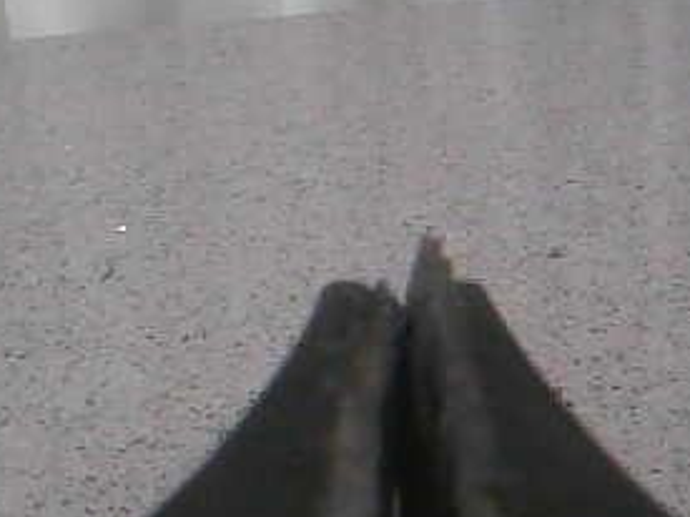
Of point (232, 289) and point (329, 53), nearest the camera position is point (232, 289).
Along the optical axis, point (475, 111) is offset behind point (267, 222) by 8.6 centimetres.
The photo places point (477, 74) at a depth of 67.5 centimetres.
